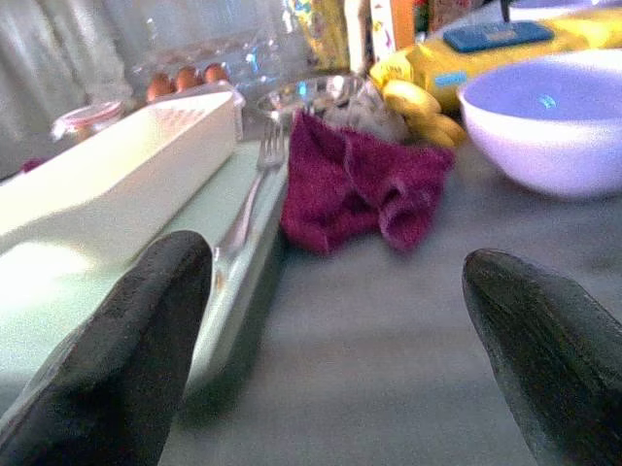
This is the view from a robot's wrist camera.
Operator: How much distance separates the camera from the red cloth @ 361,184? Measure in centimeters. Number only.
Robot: 26.5
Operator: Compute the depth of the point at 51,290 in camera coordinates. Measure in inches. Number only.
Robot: 9.0
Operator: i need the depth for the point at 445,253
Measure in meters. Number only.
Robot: 0.228
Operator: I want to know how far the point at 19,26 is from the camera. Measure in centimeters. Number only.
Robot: 69.2
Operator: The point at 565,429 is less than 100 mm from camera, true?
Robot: yes
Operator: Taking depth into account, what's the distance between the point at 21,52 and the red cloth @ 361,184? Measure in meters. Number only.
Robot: 0.786
